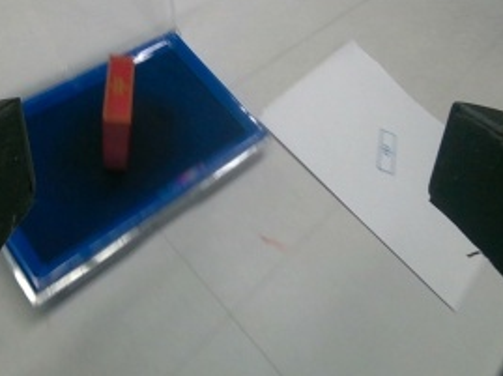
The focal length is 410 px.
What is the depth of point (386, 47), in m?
0.290
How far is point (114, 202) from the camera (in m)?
0.180
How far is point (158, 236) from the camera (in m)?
0.191
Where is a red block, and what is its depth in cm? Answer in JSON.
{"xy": [118, 113], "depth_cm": 15.3}
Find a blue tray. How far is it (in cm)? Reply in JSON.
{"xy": [182, 128], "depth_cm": 20.7}
